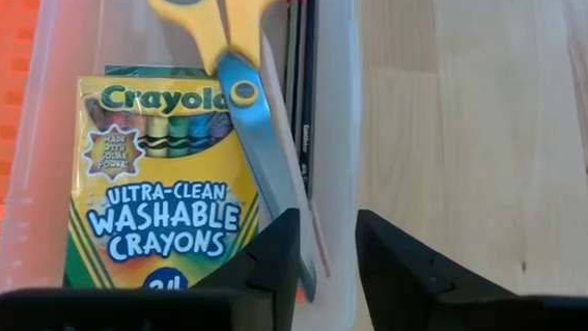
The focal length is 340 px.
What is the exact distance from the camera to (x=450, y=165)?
19.1cm

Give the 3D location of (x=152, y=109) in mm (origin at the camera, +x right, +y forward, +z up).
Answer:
(-56, 133, 22)

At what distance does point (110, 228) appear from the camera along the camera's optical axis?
0.122 metres

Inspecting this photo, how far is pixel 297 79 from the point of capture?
0.178 meters

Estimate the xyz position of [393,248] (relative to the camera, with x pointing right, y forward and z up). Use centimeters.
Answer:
(2.2, 7.5, -1.9)

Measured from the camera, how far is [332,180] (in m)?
0.179

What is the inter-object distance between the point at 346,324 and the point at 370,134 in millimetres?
101

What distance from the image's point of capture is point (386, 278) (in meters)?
0.077

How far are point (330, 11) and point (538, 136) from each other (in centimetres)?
14.8

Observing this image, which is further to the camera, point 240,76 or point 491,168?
point 491,168

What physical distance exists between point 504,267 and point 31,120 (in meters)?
0.257

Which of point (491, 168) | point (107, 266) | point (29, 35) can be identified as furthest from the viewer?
point (491, 168)

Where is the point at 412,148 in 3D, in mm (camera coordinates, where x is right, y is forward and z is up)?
(67, 190, 9)

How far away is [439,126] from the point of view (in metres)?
0.195

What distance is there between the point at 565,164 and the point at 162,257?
0.232 meters

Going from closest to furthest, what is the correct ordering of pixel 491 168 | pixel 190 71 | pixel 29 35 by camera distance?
1. pixel 190 71
2. pixel 29 35
3. pixel 491 168

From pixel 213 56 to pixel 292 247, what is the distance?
0.094 meters

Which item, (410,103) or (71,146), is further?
(410,103)

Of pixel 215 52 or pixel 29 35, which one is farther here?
pixel 29 35

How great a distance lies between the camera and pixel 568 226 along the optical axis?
195 millimetres

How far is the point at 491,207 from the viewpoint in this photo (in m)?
0.190

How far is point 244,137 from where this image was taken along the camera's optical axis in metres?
0.132

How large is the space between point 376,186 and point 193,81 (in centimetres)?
10.8
